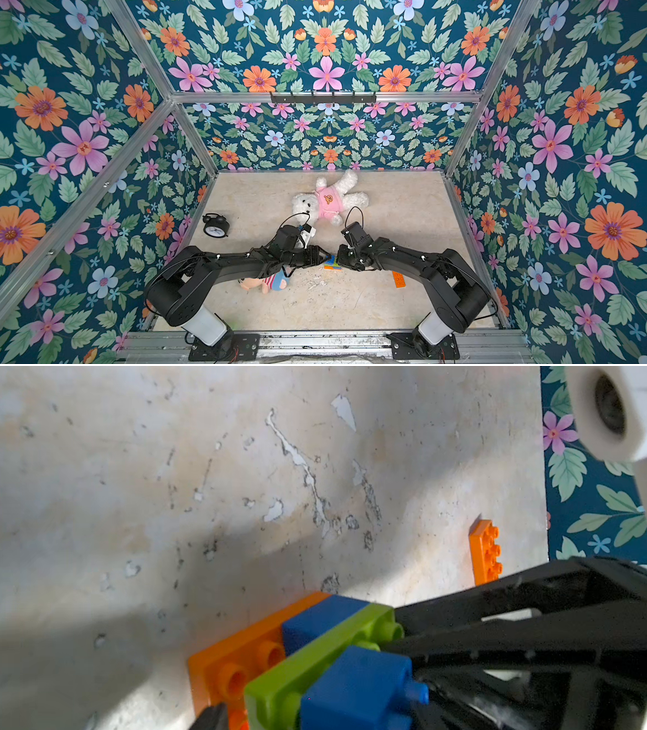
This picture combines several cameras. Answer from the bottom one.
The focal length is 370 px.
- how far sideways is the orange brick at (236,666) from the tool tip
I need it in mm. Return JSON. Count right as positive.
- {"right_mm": -26}
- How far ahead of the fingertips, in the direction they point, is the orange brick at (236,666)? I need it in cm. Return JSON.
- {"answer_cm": 2.0}
